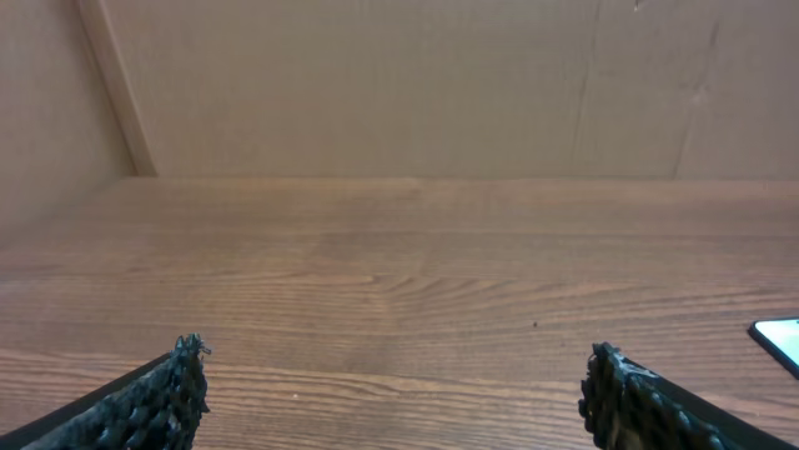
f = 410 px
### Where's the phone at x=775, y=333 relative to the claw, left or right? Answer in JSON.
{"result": "right"}

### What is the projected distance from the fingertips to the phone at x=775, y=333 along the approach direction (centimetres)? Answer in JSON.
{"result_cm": 17.4}

